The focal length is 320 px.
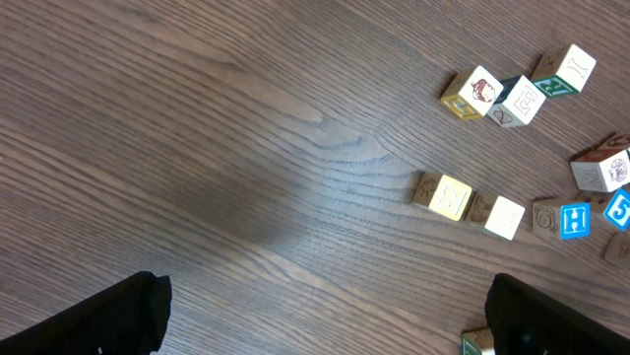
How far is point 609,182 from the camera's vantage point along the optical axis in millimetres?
290

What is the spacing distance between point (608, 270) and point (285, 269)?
34.1 cm

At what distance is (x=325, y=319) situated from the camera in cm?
28.3

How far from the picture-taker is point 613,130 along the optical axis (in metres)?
0.325

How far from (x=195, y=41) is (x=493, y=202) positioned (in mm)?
279

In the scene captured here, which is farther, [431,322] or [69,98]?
[431,322]

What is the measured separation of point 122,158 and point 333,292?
0.672ft

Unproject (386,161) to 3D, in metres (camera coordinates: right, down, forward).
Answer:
(0.062, -0.016, 0.283)

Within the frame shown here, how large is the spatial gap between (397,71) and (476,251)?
186 mm

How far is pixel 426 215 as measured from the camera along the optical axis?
0.293m

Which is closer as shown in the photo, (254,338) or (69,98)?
(69,98)

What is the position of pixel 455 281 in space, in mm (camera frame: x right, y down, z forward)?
(132, 97, 303)

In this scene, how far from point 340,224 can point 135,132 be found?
18.1 centimetres

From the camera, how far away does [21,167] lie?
9.20 inches

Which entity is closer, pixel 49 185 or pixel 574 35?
pixel 49 185

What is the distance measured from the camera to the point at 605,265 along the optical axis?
0.333 m

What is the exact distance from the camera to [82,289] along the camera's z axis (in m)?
0.246

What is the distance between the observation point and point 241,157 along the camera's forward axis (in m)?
0.261

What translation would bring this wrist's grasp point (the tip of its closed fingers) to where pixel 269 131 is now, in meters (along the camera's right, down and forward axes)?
(-0.038, -0.073, 0.169)

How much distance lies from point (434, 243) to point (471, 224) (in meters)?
0.038

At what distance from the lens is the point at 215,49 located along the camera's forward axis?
252mm

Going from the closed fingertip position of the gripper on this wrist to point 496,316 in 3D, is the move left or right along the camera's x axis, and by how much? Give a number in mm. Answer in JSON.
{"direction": "right", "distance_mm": 51}

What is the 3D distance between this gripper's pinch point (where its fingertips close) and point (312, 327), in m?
0.210

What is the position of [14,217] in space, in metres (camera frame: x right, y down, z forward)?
(-0.225, 0.028, 0.235)

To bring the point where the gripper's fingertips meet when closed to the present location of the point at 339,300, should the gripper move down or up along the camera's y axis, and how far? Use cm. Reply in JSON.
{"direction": "down", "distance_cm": 7.4}
